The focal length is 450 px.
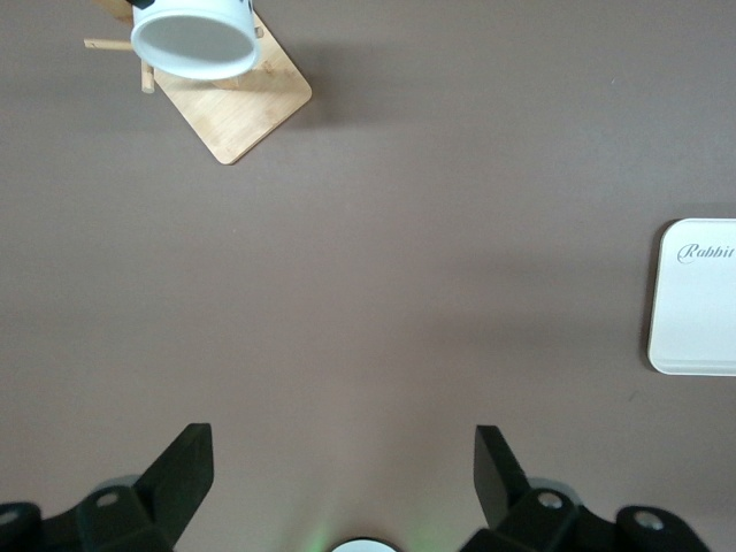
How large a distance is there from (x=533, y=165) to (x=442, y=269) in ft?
0.610

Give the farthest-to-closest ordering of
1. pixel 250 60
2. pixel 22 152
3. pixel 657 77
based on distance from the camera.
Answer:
1. pixel 22 152
2. pixel 657 77
3. pixel 250 60

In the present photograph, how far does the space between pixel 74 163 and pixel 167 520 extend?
2.185 ft

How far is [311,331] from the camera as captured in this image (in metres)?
0.653

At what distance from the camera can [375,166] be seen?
1.996 ft

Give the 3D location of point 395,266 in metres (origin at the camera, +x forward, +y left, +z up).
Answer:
(0.631, -0.033, 0.021)

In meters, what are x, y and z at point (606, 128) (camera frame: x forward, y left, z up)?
(0.585, -0.311, 0.202)

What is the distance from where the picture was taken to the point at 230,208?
0.627 meters

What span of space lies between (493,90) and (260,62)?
31.0 centimetres

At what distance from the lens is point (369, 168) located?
1.998 ft

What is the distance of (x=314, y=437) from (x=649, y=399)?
1.639ft

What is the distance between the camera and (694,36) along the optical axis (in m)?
0.561

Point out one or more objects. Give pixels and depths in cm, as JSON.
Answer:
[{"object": "cup", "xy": [192, 40], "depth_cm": 35.7}]

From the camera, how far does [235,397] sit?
677mm

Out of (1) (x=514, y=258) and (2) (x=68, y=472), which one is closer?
(1) (x=514, y=258)

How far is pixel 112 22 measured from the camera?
0.590m

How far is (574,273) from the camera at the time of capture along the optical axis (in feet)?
2.036

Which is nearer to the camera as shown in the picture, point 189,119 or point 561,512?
point 561,512
